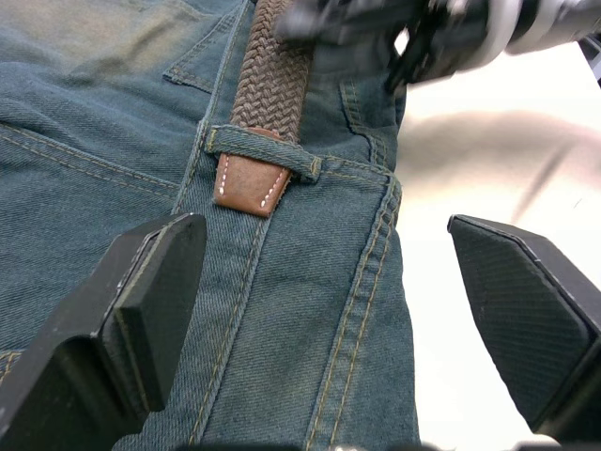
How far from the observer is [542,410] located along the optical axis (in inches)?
2.62

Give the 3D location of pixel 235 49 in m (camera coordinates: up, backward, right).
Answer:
(0.102, -0.214, -0.038)

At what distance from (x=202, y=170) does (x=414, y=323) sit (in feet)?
0.429

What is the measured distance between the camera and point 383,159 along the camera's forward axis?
0.219 m

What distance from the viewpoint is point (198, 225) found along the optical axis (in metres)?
0.095

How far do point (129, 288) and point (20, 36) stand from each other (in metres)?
0.243

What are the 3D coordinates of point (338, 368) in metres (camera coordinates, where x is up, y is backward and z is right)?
(-0.062, -0.158, 0.016)

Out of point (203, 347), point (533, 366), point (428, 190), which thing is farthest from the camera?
point (428, 190)

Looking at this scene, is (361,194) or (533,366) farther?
(361,194)

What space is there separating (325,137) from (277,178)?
0.057m

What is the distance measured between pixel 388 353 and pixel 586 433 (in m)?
0.107

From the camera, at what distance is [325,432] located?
145 millimetres

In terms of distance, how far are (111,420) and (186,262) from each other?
33 mm

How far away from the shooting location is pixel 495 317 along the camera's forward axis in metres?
0.080

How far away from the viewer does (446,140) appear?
28.4 centimetres

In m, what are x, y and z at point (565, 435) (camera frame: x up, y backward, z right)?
(-0.037, -0.063, 0.046)

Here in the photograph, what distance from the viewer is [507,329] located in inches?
2.99

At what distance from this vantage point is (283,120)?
18.0cm

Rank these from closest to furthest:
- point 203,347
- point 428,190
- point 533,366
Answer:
1. point 533,366
2. point 203,347
3. point 428,190

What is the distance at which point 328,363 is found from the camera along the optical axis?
15.9 centimetres

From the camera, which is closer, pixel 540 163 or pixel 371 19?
pixel 371 19

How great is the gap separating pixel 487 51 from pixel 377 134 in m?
0.074

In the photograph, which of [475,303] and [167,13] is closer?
[475,303]
